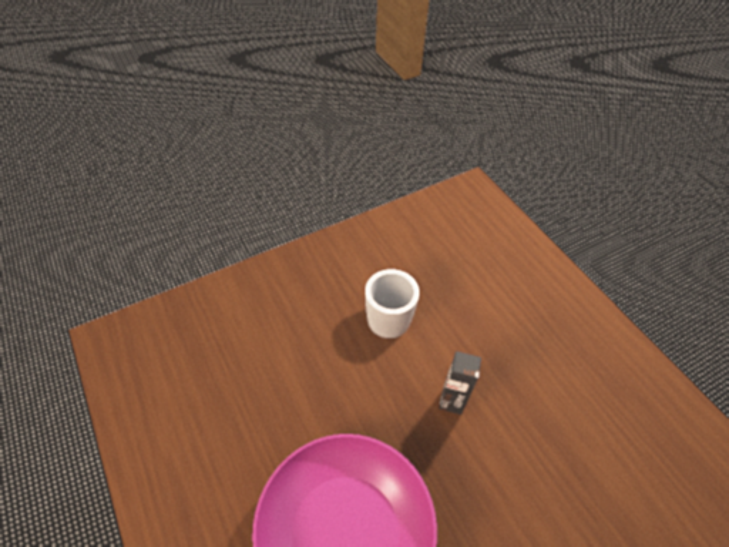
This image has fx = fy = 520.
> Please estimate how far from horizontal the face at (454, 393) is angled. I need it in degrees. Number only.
90
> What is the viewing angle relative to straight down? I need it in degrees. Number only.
36
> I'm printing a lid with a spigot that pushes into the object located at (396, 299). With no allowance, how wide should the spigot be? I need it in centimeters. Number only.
4.9
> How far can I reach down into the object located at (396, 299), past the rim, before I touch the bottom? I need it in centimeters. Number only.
5.3
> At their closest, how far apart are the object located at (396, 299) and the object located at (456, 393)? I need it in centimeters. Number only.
7.7
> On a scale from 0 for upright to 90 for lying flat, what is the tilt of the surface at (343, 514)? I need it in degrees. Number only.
90
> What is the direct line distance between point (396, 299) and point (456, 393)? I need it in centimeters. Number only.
14.9
